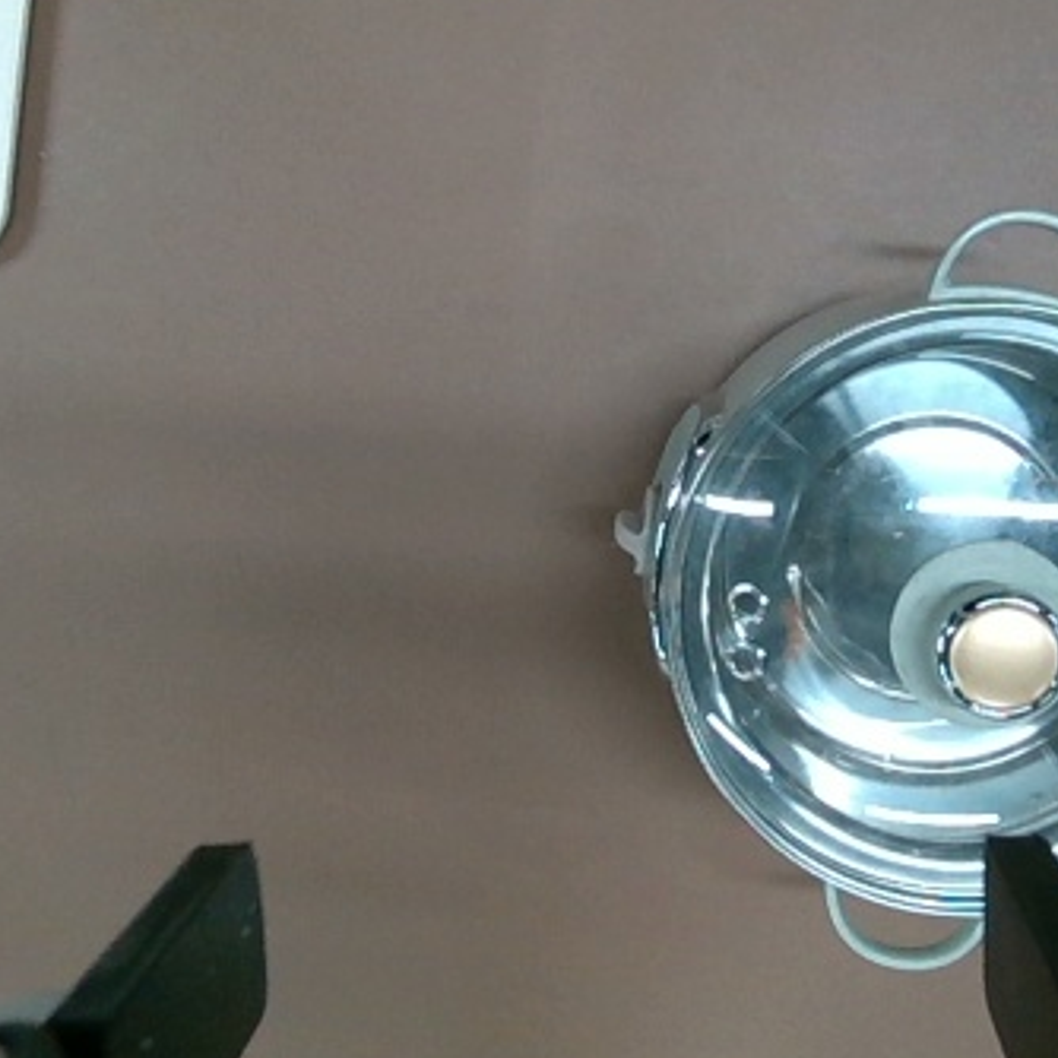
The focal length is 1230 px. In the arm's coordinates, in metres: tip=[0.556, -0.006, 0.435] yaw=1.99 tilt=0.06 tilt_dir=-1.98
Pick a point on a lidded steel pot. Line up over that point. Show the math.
Lidded steel pot: pixel (967, 597)
Going straight down, the gripper lands at: (700, 505)
Gap right in the picture: about 0.094 m
Gap up in the picture: about -0.024 m
Picture right, in the arm's axes = (cos(yaw), sin(yaw)) = (cos(1.99), sin(1.99)) = (-0.407, 0.913)
Picture up, in the arm's axes = (-sin(yaw), cos(yaw)) = (-0.913, -0.407)
Move = gap right * picture right + gap up * picture up = 0.094 * (-0.407, 0.913) + (-0.024) * (-0.913, -0.407) = (-0.016, 0.096) m
Goal = tip + move = (0.556, -0.006) + (-0.016, 0.096) = (0.540, 0.090) m
Distance to move = sqrt((-0.016)^2 + 0.096^2) = 0.097 m
Lined up already (within 0.02 m)? 0.097 >= 0.02, so no
